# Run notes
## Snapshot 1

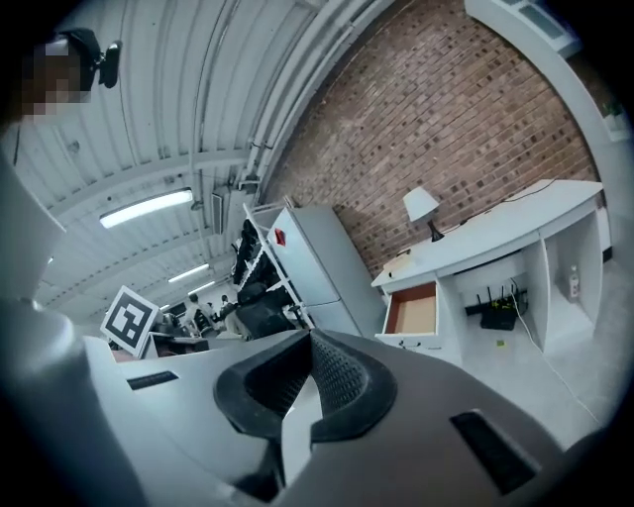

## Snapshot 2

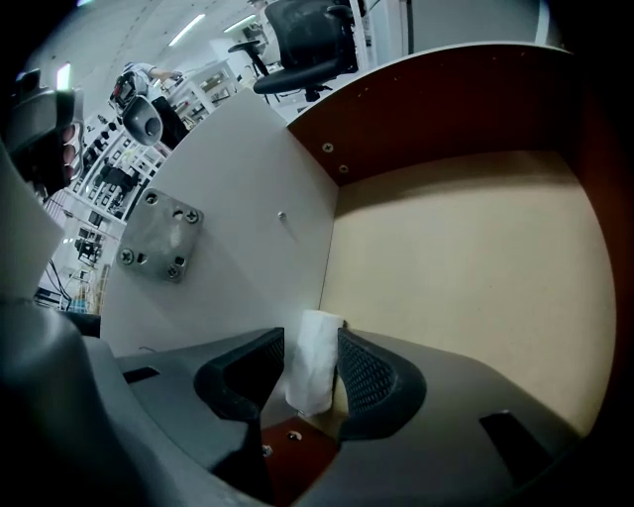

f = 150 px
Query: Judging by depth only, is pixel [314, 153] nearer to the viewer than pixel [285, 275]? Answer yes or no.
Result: no
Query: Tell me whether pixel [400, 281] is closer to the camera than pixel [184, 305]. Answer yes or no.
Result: no
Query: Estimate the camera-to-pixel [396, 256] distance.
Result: Estimated at 0.11 m.
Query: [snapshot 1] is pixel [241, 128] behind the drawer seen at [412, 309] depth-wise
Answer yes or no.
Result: yes
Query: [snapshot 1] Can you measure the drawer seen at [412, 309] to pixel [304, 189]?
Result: Roughly 1.66 m in a straight line.
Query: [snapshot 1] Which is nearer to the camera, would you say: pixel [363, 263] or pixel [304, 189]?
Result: Going with pixel [363, 263].
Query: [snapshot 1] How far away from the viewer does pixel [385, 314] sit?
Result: The depth is 1.40 m.
